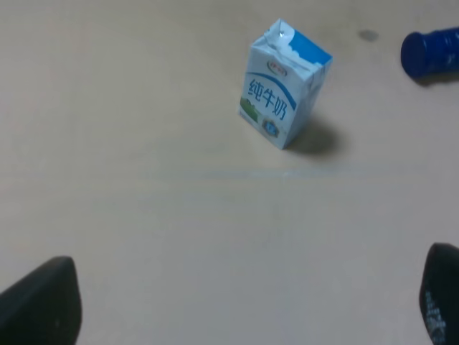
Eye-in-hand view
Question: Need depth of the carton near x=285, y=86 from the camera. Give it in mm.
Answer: 385

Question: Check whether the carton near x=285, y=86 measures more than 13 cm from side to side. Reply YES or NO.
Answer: NO.

